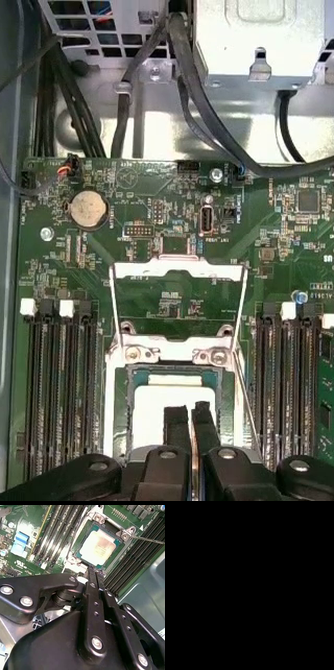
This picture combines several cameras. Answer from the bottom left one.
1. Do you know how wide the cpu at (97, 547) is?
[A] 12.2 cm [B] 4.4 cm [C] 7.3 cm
[B] 4.4 cm
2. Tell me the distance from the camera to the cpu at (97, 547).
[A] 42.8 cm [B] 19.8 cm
[B] 19.8 cm
